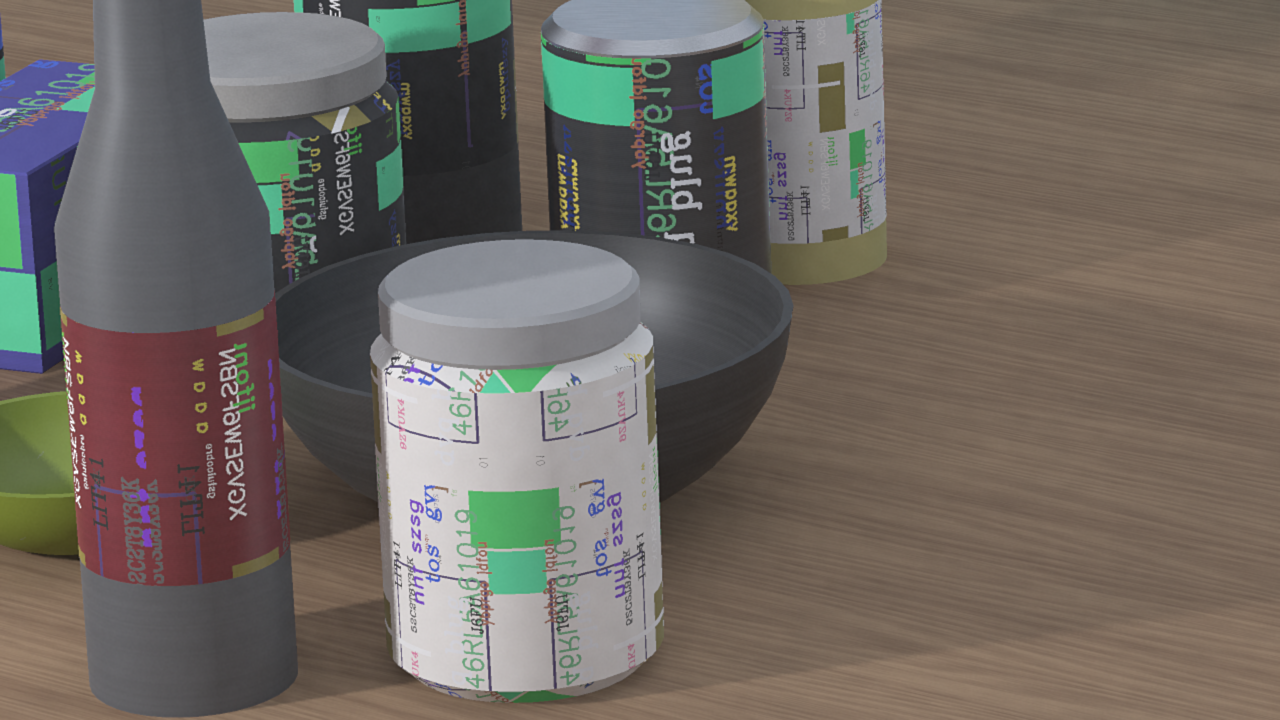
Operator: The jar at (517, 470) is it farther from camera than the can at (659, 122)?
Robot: No.
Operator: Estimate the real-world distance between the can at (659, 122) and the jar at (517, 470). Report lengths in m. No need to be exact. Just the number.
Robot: 0.3
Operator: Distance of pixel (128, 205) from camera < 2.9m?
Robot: Yes.
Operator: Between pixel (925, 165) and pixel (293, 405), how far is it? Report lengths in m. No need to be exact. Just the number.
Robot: 0.4
